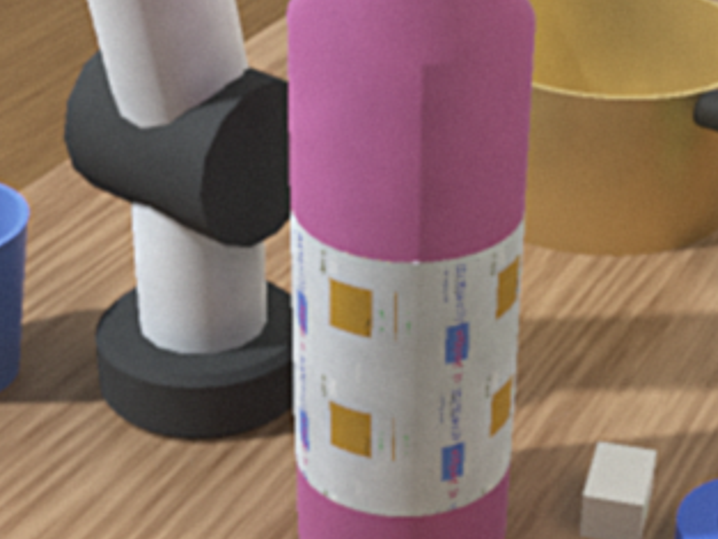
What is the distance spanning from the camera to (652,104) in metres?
0.885

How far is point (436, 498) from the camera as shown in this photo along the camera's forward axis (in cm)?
67.8

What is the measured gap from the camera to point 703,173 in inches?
36.28

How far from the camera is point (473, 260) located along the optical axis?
0.628 metres

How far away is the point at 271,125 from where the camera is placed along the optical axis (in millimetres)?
737

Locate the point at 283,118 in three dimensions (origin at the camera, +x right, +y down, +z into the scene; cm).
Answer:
(-3.2, -6.4, 74.2)

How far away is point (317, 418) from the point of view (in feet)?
2.219

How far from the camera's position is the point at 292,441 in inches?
31.10

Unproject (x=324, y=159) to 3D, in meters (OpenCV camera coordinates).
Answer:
(-0.012, -0.039, 0.614)

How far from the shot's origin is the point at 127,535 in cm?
73.4
